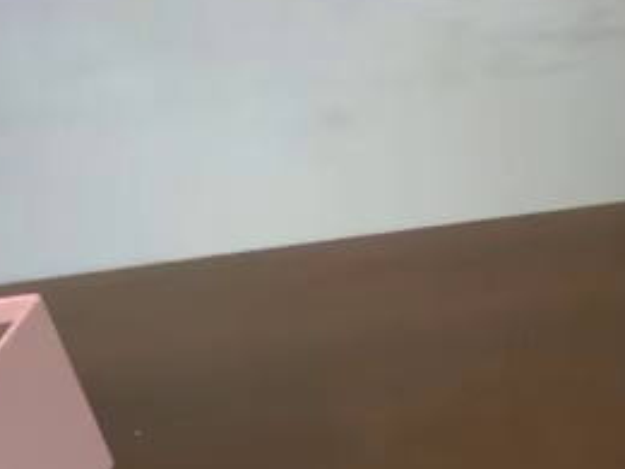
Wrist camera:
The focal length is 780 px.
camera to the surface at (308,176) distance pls It's about 626 millimeters away.
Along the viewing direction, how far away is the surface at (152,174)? Close to 643 millimeters.
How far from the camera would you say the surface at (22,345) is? Maybe 364 millimeters.
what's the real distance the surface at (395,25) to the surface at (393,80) 39 millimeters or so.
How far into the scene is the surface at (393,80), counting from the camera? The depth is 586 millimeters.
